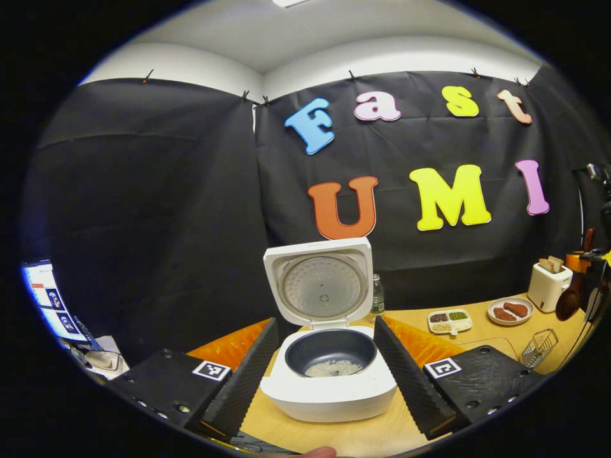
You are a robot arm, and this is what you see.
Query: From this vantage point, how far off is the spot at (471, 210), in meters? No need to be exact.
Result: ~0.59 m
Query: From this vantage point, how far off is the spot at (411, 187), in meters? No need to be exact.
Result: ~0.70 m
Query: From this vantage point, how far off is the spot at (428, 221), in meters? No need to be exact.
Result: ~0.68 m
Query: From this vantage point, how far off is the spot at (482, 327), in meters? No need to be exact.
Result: ~0.35 m
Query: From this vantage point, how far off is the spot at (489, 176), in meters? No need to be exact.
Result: ~0.54 m
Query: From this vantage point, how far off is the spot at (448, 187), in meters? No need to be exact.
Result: ~0.63 m
